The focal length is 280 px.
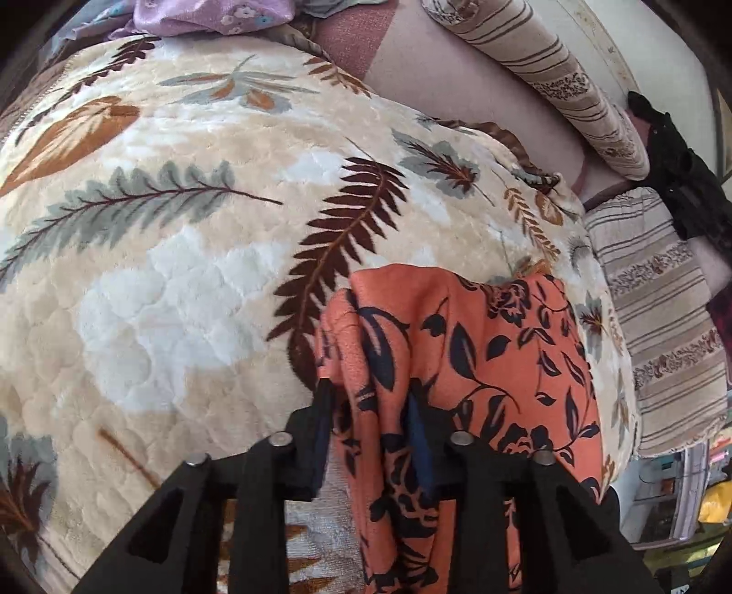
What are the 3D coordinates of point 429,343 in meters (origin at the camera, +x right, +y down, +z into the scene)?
(0.029, 0.013, 0.121)

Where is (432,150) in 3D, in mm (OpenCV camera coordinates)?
(86, -209, 307)

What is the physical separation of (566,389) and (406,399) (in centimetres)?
14.1

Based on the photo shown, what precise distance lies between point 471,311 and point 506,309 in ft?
0.149

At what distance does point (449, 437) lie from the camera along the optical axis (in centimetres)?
7.7

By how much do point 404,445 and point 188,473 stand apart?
0.076 metres

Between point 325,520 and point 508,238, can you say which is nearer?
point 325,520

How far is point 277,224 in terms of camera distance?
0.163 metres

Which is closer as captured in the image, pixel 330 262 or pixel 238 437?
pixel 238 437

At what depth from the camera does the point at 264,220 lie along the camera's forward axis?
0.524 feet

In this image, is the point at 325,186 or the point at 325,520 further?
the point at 325,186

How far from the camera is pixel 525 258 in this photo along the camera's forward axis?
0.312m

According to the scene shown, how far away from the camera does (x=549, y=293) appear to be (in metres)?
0.201

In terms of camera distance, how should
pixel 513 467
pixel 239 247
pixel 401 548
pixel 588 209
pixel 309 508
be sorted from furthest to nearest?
pixel 588 209 → pixel 239 247 → pixel 309 508 → pixel 401 548 → pixel 513 467

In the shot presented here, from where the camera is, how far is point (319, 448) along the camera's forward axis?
7.7cm

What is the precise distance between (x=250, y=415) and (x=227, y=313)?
0.052m

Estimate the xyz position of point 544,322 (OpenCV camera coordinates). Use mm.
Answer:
(136, 7, 180)

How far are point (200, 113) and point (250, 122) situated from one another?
5.0 cm

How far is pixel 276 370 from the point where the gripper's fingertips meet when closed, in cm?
4.4

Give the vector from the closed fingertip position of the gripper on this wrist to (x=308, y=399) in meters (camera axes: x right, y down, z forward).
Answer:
(-0.028, 0.008, 0.004)

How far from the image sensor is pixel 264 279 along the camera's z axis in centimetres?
14.7

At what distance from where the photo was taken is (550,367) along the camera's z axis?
15.9cm

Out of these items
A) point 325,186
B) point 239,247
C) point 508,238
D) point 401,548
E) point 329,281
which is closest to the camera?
point 401,548

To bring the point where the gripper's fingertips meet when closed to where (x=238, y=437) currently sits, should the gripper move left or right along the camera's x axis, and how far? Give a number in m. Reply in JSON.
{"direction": "left", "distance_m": 0.058}

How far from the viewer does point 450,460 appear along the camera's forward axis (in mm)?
71

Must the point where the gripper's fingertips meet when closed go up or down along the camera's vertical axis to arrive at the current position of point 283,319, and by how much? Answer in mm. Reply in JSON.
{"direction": "up", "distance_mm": 32}

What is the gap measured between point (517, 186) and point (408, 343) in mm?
459
